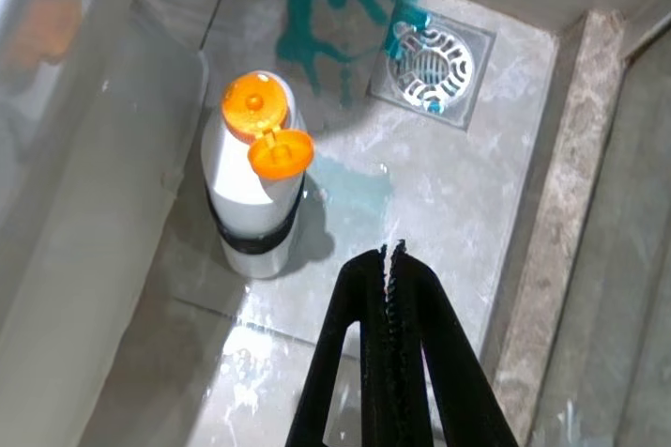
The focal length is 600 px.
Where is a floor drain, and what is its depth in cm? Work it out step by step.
Pixel: (433, 69)
Edge pixels: (383, 49), (482, 82)
Size in pixels = √((482 - 383)² + (82 - 49)²) = 104 px
True size ≈ 10.2 cm
Depth = focal length × true size / size in pixels = 600 × 10.2 / 104 = 58.8 cm
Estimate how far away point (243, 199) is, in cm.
32.1
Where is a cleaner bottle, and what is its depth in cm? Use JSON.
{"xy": [251, 193], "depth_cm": 31.7}
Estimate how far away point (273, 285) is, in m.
0.543
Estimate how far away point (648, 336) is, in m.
0.555
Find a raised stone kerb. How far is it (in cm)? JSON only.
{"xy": [552, 217], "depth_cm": 52.7}
